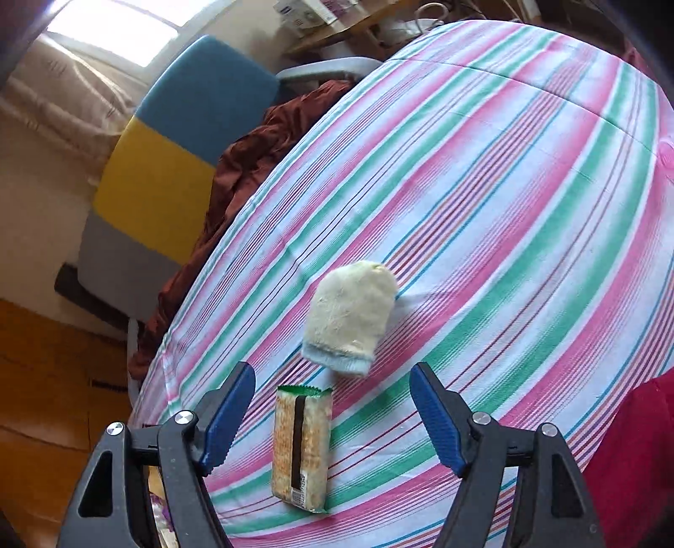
**Give your best guess for how wide the pale sock is.**
4.9 centimetres

**What's the camera depth reading for the pale sock?**
14.6 centimetres

